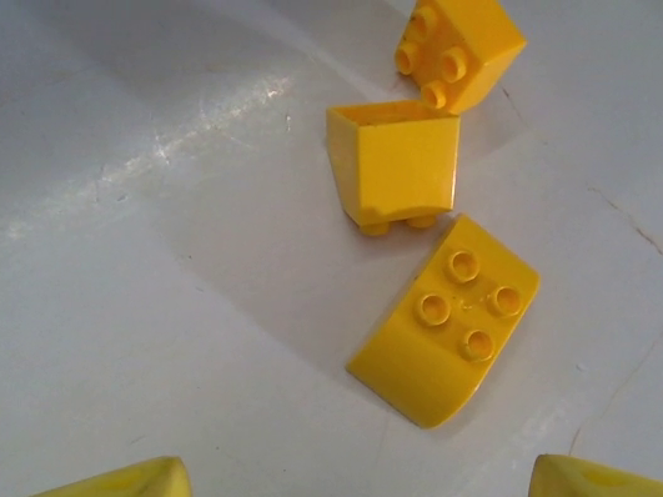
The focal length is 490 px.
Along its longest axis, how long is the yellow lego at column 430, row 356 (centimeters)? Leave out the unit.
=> 5.8
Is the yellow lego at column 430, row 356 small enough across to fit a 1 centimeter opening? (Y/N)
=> N.
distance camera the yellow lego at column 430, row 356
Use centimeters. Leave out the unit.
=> 13.5
